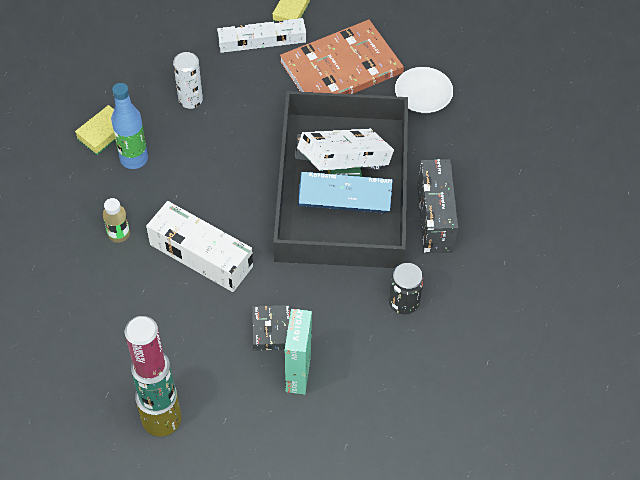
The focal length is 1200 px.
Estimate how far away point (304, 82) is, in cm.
263.2
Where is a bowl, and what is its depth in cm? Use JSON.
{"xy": [424, 89], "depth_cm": 264.9}
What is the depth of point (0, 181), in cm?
250.8
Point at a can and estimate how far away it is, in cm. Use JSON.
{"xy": [188, 80], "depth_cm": 253.0}
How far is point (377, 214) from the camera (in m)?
2.475
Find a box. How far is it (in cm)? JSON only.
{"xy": [200, 246], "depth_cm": 234.6}
